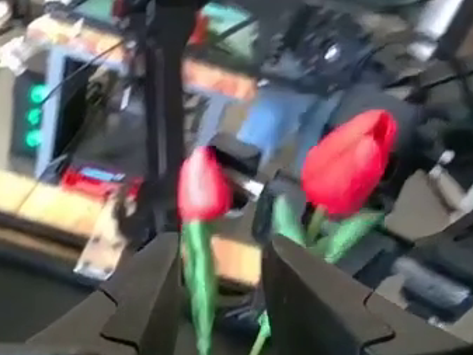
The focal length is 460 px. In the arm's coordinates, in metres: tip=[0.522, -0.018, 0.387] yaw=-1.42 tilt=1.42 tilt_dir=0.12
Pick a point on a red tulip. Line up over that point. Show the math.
Red tulip: at (345, 160)
Going straight down, the gripper lands: below the image
Gap right in the image ≈ 0.089 m
Gap up in the image ≈ 0.145 m
Image right, in the arm's axes = (cos(yaw), sin(yaw)) = (cos(-1.42), sin(-1.42)) = (0.150, -0.989)
Image up, in the arm's axes = (-sin(yaw), cos(yaw)) = (0.989, 0.150)
Move = gap right × image right + gap up × image up = 0.089 × (0.150, -0.989) + 0.145 × (0.989, 0.150) = (0.157, -0.066) m
New position = tip + move = (0.522, -0.018) + (0.157, -0.066) = (0.679, -0.084) m
Distance to move = √(0.157² + (-0.066)²) = 0.170 m
Lined up before moving (within 0.02 m)? 0.170 ≥ 0.02, so no
